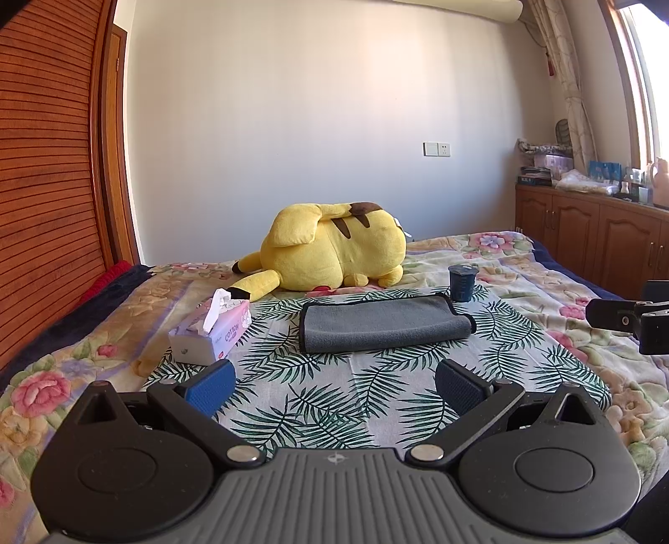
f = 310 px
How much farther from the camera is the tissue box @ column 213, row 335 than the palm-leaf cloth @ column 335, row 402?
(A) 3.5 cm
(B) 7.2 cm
B
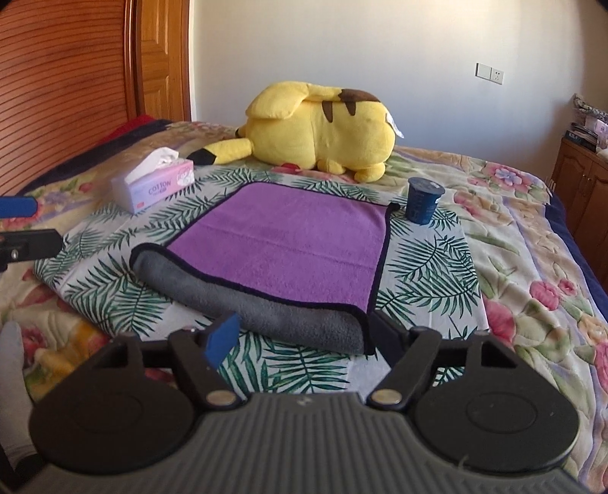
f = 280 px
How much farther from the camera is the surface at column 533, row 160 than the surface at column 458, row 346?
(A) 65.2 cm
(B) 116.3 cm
B
